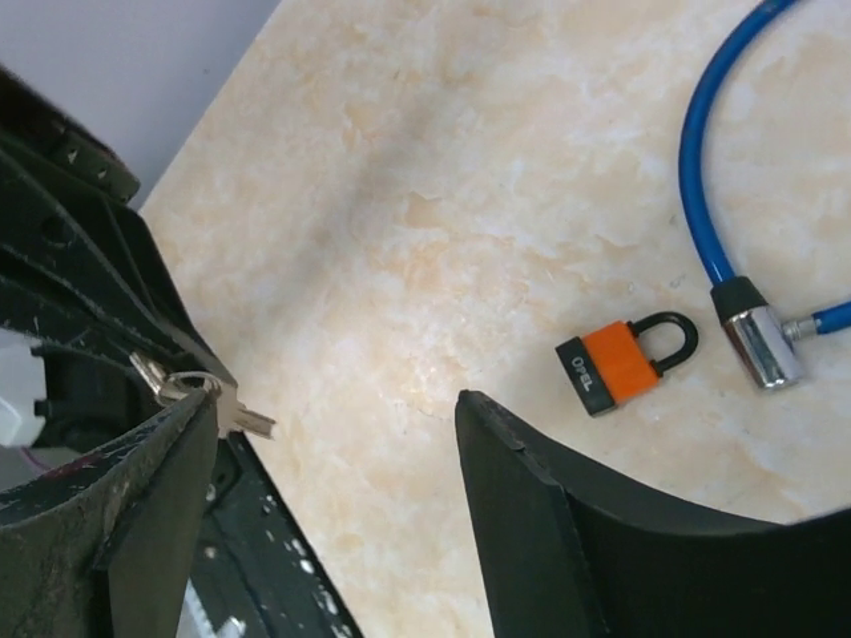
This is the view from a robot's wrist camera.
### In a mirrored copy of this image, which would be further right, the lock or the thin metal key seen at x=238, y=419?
The thin metal key.

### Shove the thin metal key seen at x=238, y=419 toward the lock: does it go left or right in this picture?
Right.

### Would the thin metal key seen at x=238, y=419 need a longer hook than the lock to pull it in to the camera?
No.

